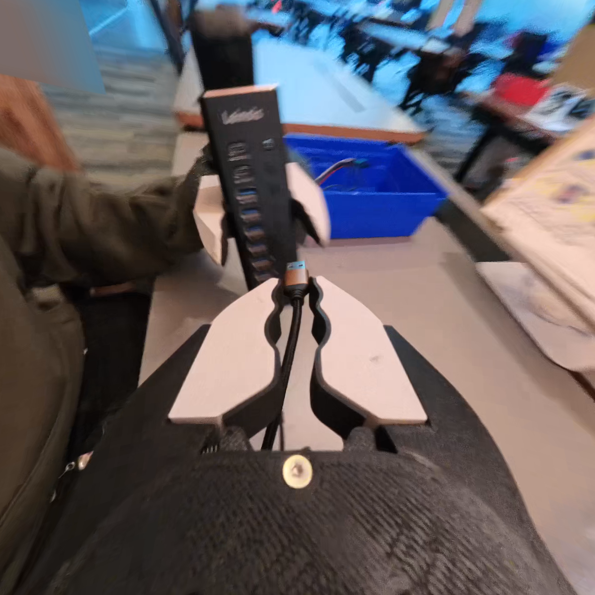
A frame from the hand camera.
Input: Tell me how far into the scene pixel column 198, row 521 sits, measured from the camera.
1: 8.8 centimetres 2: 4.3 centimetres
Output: 2: 4.3 centimetres
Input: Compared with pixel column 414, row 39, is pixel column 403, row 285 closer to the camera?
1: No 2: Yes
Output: 2: Yes
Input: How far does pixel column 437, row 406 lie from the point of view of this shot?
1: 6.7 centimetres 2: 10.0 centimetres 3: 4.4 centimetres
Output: 1: 6.7 centimetres
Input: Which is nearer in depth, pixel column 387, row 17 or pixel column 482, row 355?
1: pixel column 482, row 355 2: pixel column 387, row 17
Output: 1: pixel column 482, row 355
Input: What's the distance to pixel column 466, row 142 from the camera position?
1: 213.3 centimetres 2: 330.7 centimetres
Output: 2: 330.7 centimetres
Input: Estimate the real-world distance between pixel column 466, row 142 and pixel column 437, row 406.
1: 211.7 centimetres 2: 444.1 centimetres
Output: 2: 444.1 centimetres
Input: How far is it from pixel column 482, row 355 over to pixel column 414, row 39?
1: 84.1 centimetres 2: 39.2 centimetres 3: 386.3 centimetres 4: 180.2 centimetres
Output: 3: 386.3 centimetres
